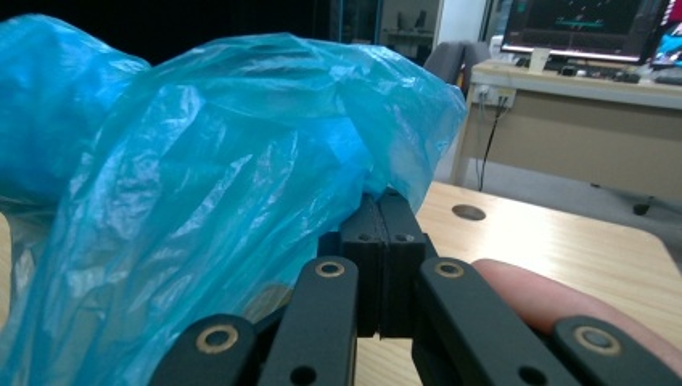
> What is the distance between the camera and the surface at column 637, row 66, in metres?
1.62 m.
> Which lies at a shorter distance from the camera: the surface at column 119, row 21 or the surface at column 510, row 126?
The surface at column 119, row 21.
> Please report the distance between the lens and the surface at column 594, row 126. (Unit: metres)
1.44 m.
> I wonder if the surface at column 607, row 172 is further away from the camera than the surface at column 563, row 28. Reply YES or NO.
NO.
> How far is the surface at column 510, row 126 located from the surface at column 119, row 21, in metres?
1.59 m.
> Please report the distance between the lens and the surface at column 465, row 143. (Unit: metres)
1.72 m.
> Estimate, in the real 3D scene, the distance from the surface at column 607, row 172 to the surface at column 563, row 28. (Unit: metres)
0.77 m.
